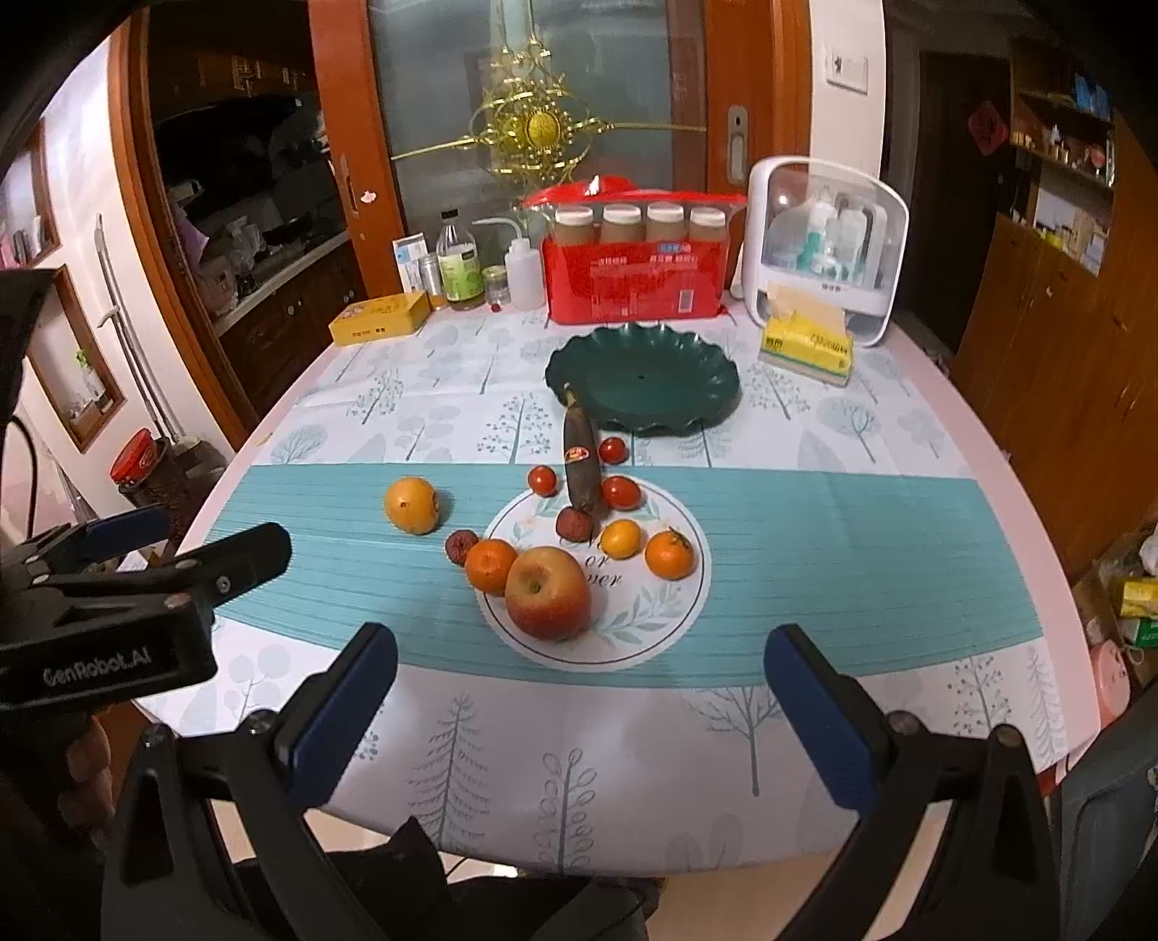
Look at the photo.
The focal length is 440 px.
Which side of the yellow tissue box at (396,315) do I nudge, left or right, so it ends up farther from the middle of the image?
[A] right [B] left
[A] right
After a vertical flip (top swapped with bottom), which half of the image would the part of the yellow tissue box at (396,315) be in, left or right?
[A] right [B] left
[B] left
